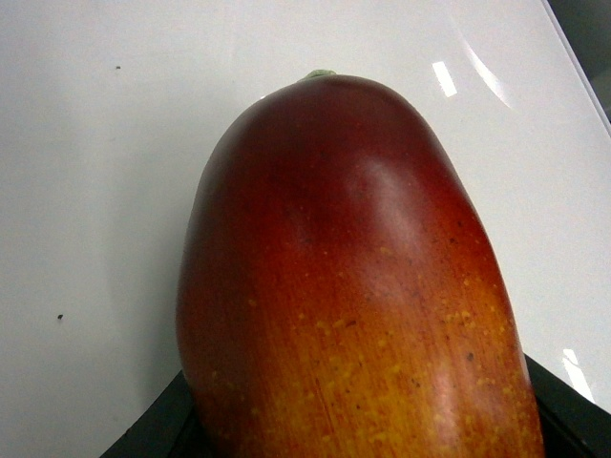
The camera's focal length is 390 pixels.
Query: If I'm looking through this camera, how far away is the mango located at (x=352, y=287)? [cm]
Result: 5.9 centimetres.
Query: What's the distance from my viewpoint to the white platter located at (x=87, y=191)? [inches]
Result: 4.0 inches.
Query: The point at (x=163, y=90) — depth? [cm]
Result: 12.0 centimetres.
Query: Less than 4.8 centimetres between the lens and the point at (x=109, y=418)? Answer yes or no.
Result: No.
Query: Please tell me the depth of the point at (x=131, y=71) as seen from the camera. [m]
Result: 0.116 metres.
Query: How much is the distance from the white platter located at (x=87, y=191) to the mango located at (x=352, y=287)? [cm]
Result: 8.3 centimetres.
